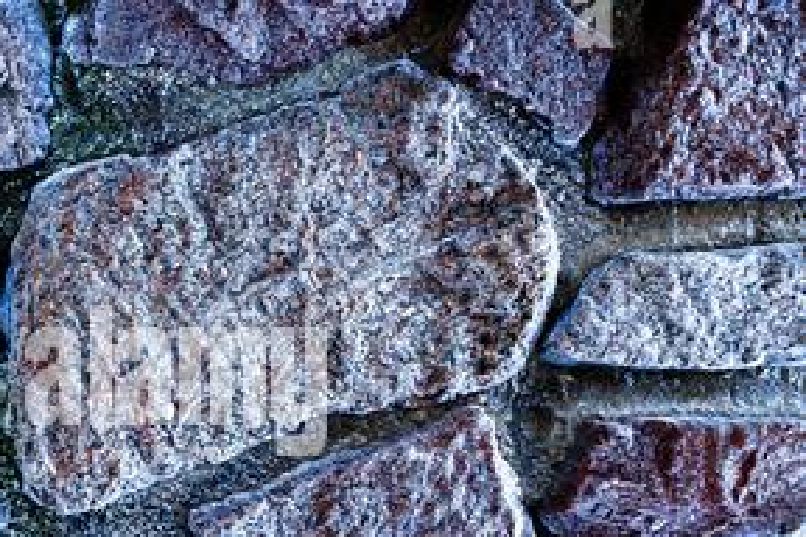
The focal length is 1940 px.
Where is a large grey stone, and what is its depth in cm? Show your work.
Location: (267, 286)
Edges: (15, 381), (535, 191)
Span in pixels = √((535 - 15)² + (381 - 191)²) = 554 px
Actual span ≈ 37.5 cm
Depth = focal length · actual span / span in pixels = 1940 · 37.5 / 554 = 131.3 cm
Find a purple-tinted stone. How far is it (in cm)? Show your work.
Location: (382, 507)
Edges: (194, 535), (519, 488)
Span in pixels = √((519 - 194)² + (535 - 488)²) = 328 px
Actual span ≈ 22.8 cm
Depth = focal length · actual span / span in pixels = 1940 · 22.8 / 328 = 134.9 cm
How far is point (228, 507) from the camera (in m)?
1.36
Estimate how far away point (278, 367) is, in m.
1.32
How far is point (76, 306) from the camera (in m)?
1.31
